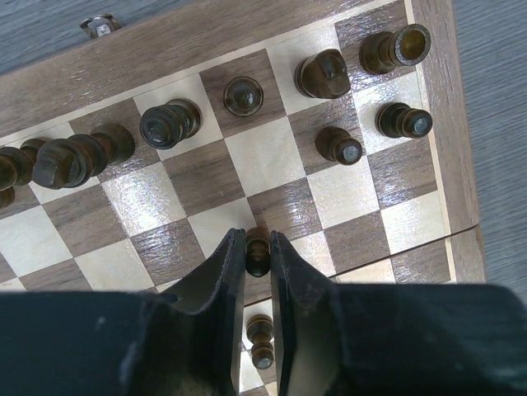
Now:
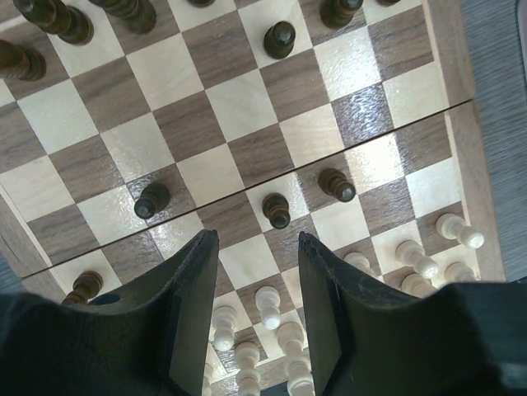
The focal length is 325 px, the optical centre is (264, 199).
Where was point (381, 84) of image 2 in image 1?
[379, 212]
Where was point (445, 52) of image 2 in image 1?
[449, 181]
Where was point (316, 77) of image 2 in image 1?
[309, 206]
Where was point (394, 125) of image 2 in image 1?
[391, 252]
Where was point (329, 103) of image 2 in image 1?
[322, 231]
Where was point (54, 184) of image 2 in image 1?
hidden
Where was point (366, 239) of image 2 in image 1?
hidden
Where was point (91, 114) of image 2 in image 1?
[64, 239]
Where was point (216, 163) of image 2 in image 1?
hidden
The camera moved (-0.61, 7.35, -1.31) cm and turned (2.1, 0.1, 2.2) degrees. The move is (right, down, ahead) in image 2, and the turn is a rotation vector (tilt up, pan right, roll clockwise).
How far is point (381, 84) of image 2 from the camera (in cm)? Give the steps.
Match in image 1: (379, 212)
Lens distortion: small
Without the rotation = (379, 212) rotated by (-2.1, -0.1, -2.2) degrees = (379, 220)
Parallax in y = 220 - 84 = 136 px
Pixels from centre = 220 - 199 = 21 px
Depth = (focal length × move down - pixels from centre × move ahead) / parallax = (325 × 7.35 - 21 × (-1.31)) / 136 = (2388.75 - (-27.51)) / 136 = 2416.26 / 136 = 17.8 cm
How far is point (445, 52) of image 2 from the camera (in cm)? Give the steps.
Match in image 1: (449, 181)
Lens distortion: small
Without the rotation = (449, 181) rotated by (-2.1, -0.1, -2.2) degrees = (447, 186)
Parallax in y = 186 - 52 = 134 px
Pixels from centre = 186 - 199 = -13 px
Depth = (focal length × move down - pixels from centre × move ahead) / parallax = (325 × 7.35 - (-13) × (-1.31)) / 134 = (2388.75 - 17.03) / 134 = 2371.72 / 134 = 17.7 cm
